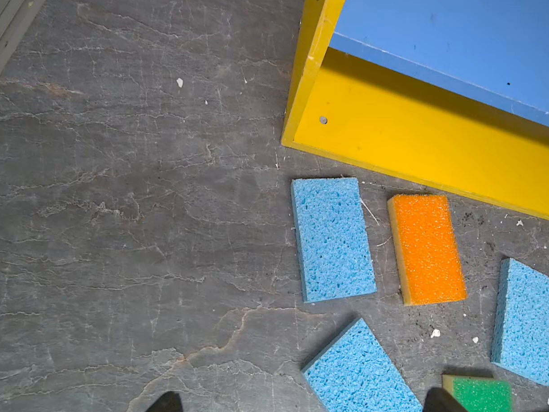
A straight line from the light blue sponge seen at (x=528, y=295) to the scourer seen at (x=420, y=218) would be 6 inches long.
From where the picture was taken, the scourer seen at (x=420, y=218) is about 13 inches away.
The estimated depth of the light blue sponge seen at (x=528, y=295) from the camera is 14 inches.
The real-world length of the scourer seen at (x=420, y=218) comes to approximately 4 inches.
